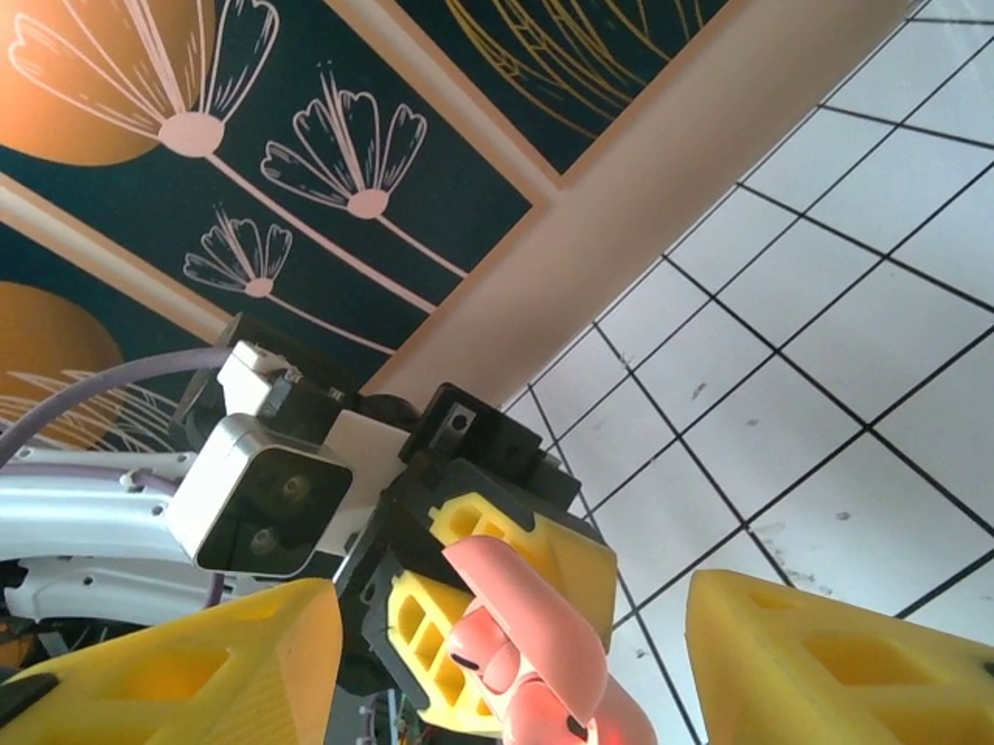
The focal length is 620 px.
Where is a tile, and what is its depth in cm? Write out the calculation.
Location: (895, 326)
Edge pixels: (828, 388), (941, 289)
Apparent size = √((941 - 828)² + (388 - 289)²) = 150 px
Real size ≈ 9.5 cm
Depth = focal length × real size / apparent size = 620 × 9.5 / 150 = 39.3 cm
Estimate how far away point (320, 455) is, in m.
0.187
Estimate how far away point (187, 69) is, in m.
0.538
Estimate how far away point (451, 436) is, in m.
0.225
